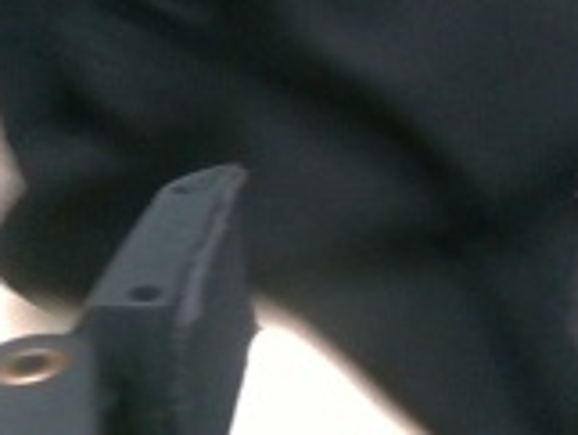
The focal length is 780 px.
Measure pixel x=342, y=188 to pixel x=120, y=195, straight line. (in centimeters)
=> around 5.4 cm
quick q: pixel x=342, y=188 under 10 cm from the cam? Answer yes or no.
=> no
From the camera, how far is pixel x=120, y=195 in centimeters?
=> around 19.0 cm
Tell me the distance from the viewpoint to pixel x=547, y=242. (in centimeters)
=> around 19.7 cm
